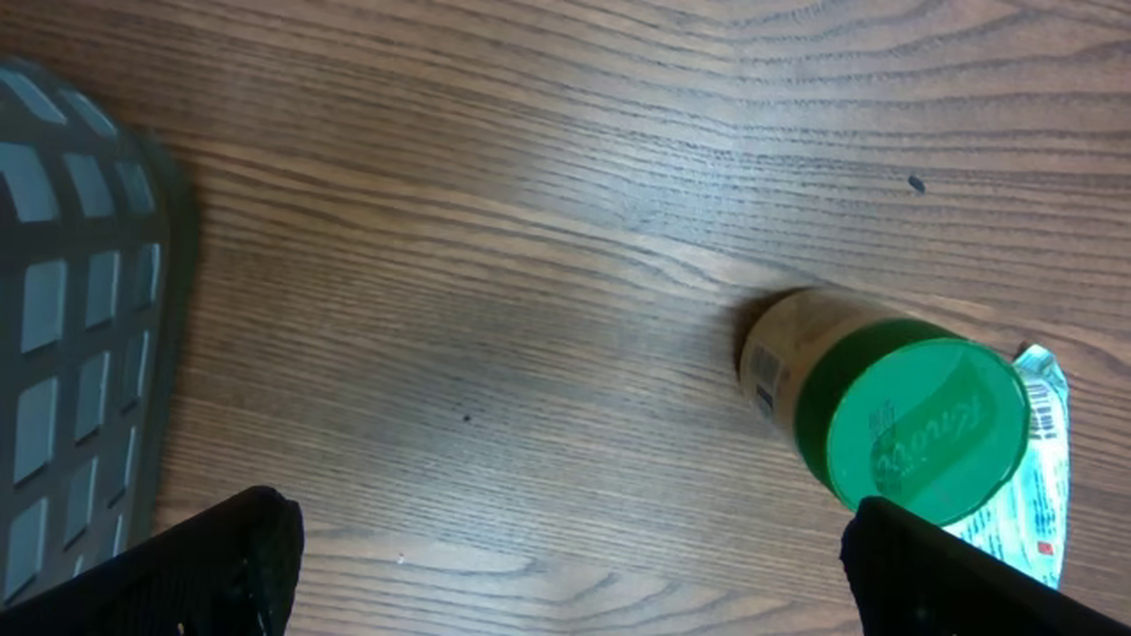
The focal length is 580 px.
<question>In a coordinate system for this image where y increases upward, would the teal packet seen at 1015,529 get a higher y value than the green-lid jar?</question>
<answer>No</answer>
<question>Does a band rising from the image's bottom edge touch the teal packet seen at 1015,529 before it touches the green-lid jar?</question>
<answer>Yes</answer>
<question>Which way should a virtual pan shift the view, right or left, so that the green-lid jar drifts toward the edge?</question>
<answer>Left</answer>
